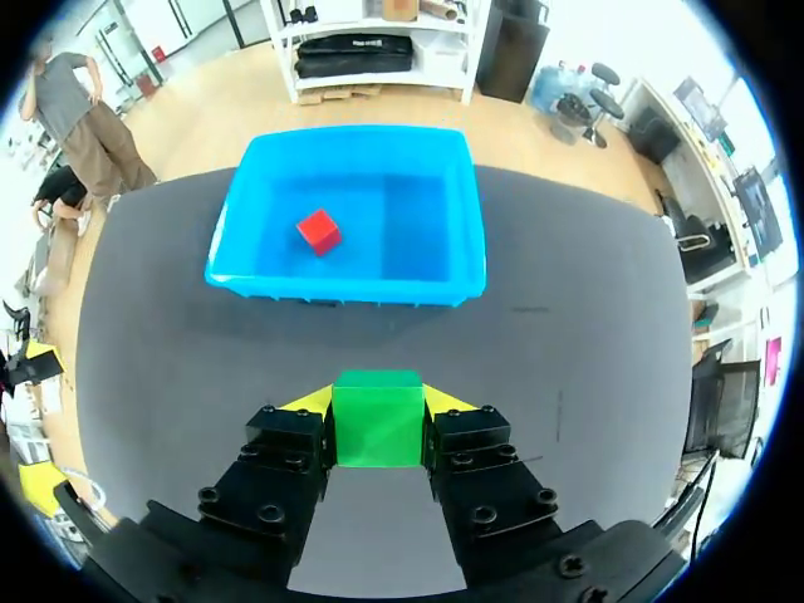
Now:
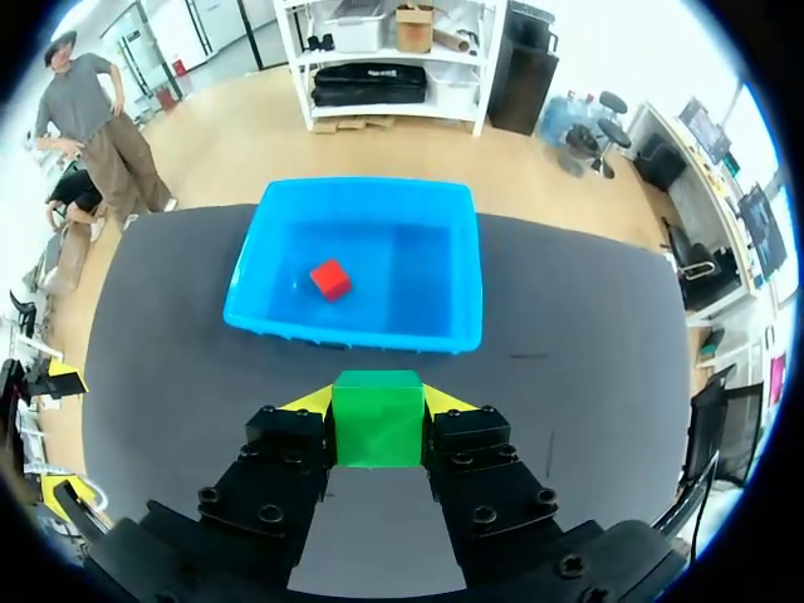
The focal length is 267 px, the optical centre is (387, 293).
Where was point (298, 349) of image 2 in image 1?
[287, 309]
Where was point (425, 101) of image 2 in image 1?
[411, 69]
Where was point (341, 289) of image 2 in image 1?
[331, 241]
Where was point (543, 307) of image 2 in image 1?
[544, 258]
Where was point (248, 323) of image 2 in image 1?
[232, 283]
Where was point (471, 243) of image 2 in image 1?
[469, 185]
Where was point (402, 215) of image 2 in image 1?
[393, 164]
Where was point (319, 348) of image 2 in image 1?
[310, 306]
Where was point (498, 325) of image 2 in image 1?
[499, 276]
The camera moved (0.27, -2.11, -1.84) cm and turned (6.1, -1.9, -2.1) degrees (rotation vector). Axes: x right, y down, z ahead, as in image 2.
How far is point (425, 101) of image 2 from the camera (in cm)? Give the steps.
Match in image 1: (411, 69)
Lens distortion: too large to triangulate
Depth by eye ≈ 134.2 cm
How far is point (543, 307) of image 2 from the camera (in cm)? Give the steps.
Match in image 1: (544, 258)
Lens distortion: too large to triangulate
Depth by eye ≈ 27.9 cm
